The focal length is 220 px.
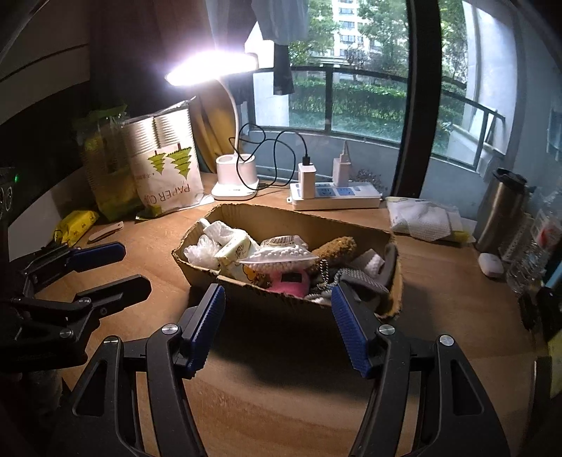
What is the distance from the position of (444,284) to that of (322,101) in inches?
20.85

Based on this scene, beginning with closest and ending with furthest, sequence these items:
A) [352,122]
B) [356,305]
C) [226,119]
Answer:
[356,305]
[226,119]
[352,122]

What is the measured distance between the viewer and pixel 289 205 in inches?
17.48

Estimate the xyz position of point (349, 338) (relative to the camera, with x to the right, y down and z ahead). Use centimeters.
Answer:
(3.2, 4.7, 8.3)

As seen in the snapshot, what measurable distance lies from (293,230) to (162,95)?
43.3 centimetres

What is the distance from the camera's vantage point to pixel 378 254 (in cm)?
27.2

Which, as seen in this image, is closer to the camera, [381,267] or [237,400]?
[237,400]

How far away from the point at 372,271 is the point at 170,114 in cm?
42.3

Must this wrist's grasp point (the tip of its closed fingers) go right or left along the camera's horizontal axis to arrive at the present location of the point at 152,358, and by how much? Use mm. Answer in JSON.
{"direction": "left", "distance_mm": 45}

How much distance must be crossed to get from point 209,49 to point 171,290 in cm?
48.2

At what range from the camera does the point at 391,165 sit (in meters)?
0.529

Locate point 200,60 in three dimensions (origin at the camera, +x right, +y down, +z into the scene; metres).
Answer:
(-0.116, -0.256, 0.239)

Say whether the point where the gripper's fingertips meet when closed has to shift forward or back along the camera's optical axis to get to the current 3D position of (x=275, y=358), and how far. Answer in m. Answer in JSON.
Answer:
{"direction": "forward", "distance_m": 0.077}

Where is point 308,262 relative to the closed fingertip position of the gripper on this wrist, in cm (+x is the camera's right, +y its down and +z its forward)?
(3.4, 0.1, 11.2)

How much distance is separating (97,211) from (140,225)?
0.150m

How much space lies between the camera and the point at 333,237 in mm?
290

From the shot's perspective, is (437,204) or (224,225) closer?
(224,225)

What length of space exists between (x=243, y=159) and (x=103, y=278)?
1.273ft

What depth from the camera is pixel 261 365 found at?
0.200 meters

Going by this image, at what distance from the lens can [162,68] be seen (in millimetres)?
348

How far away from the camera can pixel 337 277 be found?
24.4 centimetres

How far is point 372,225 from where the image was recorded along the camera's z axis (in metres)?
0.383

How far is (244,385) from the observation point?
18.2 centimetres

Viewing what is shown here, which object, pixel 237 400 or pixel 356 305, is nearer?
pixel 356 305

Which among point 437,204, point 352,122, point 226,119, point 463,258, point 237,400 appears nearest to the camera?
point 237,400

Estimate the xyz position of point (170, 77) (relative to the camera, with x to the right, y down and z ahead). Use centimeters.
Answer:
(-17.5, -24.9, 25.6)

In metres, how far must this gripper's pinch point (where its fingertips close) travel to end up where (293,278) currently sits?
0.124
